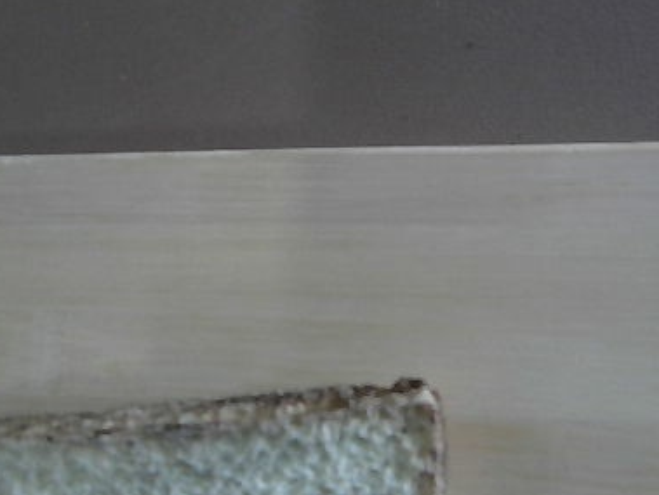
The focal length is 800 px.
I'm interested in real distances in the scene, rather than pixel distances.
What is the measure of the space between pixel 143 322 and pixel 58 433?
1.10 inches

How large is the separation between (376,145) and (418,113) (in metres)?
0.01

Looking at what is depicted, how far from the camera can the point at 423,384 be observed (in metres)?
0.16

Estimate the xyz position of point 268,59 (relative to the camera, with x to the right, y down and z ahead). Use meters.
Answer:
(-0.014, -0.044, 0.186)

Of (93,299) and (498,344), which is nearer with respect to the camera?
(498,344)

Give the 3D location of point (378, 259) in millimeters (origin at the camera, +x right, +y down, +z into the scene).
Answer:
(10, 2, 166)

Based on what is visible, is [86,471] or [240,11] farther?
[240,11]

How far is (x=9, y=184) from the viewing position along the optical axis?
0.19m

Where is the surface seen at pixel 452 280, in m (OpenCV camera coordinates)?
(0.025, 0.007, 0.163)

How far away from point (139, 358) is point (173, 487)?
0.099ft

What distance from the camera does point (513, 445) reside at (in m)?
0.16

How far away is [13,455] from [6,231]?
50mm

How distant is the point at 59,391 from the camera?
7.21 inches

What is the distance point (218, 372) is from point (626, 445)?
8.4 cm

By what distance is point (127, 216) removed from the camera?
0.588 feet

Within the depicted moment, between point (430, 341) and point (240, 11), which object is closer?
point (430, 341)

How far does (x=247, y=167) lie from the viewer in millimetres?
173

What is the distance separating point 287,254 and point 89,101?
2.66 inches

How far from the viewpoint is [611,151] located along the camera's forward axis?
0.16m

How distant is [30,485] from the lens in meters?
0.17

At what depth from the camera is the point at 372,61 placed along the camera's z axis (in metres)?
0.18
